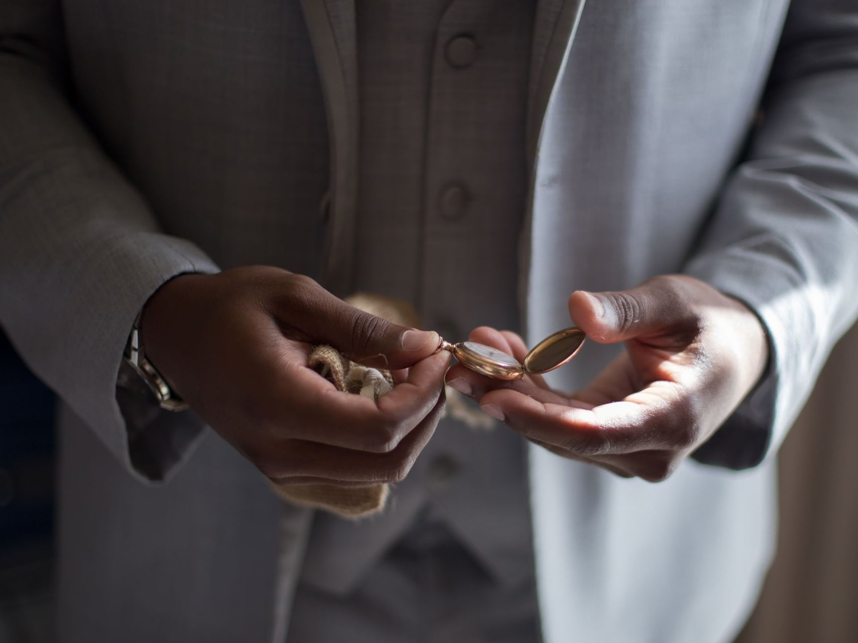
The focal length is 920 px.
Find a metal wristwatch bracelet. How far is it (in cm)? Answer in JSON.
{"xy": [150, 372], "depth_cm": 53.0}
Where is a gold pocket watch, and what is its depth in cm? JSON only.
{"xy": [508, 363], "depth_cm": 47.0}
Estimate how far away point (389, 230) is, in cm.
59.2
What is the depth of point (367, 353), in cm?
45.6
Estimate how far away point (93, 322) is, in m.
0.525
